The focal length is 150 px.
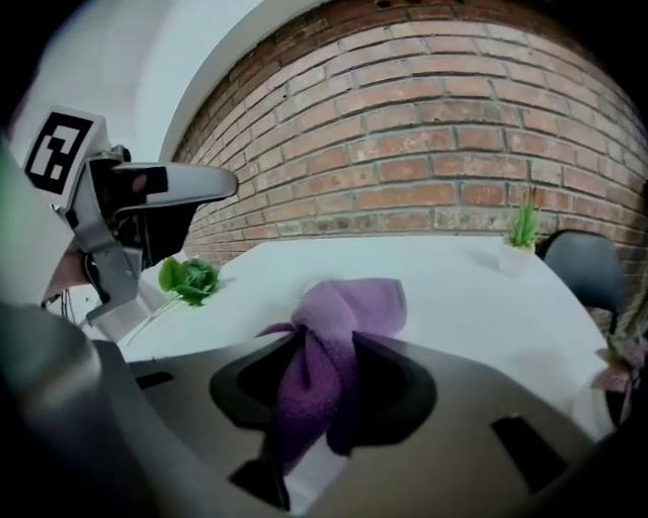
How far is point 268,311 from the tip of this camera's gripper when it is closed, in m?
0.143

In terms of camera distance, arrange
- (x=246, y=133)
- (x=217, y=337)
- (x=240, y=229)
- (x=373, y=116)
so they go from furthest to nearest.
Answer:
(x=240, y=229), (x=246, y=133), (x=373, y=116), (x=217, y=337)

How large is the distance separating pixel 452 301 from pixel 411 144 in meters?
0.313

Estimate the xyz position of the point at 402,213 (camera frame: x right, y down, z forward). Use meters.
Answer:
(0.184, -0.099, 0.335)

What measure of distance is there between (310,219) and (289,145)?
0.228m

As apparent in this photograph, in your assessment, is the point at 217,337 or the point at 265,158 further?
the point at 265,158

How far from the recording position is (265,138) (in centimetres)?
39.2

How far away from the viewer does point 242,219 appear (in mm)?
617

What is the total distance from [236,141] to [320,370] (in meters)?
0.696

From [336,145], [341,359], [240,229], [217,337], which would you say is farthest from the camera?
[240,229]

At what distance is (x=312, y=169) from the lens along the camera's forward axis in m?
0.383

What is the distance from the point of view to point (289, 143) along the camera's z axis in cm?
37.2

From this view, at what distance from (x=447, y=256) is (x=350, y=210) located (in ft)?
0.820

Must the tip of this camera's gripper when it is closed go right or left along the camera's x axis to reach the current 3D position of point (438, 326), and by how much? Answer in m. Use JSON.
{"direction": "right", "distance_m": 0.127}

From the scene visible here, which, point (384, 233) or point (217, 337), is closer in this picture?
point (217, 337)

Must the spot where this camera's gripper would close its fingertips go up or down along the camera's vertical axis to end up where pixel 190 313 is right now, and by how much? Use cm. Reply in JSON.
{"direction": "down", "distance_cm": 6.8}

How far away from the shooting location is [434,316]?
0.144 meters

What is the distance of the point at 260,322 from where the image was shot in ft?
0.655

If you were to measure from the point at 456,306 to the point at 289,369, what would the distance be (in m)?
0.189

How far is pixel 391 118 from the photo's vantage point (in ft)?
0.808

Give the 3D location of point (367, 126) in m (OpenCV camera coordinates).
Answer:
(0.094, -0.289, 0.277)

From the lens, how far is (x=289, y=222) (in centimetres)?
50.5

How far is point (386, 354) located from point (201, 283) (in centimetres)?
37.0

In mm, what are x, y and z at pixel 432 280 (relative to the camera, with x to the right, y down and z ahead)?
(157, 37, 195)

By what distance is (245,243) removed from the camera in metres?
0.687

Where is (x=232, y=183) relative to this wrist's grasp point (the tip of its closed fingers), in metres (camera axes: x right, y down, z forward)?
(-0.071, -0.114, 0.004)

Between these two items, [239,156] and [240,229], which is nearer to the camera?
[239,156]
